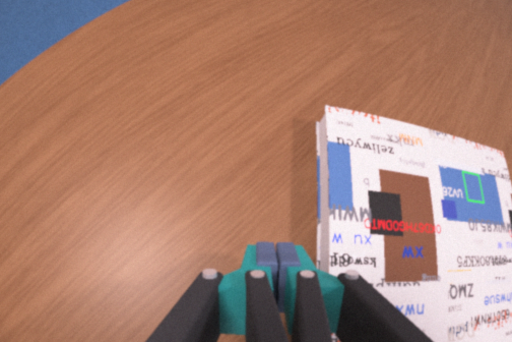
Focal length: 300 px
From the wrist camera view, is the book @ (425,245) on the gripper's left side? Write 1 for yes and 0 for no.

0

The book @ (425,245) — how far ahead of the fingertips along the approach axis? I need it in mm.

about 17 mm

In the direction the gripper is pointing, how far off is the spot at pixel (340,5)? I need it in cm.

about 15.1 cm

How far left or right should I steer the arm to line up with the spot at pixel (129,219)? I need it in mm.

75 mm left

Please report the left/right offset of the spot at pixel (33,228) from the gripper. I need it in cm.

13.5 cm left

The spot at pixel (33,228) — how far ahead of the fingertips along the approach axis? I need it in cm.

about 1.2 cm

